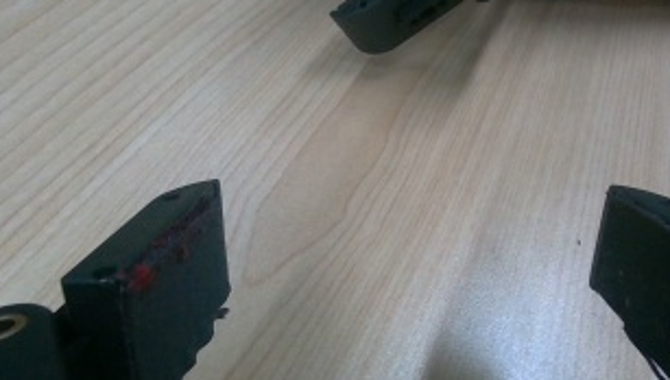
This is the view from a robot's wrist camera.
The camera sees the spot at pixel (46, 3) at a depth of 182 mm.
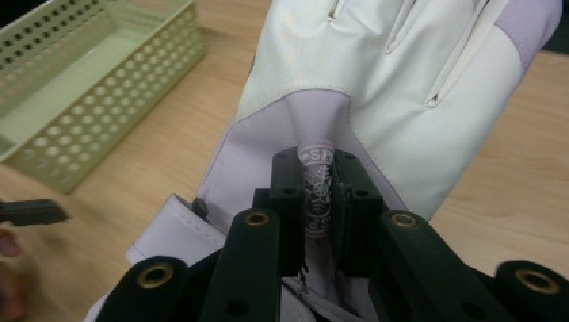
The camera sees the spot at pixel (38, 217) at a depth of 231 mm.
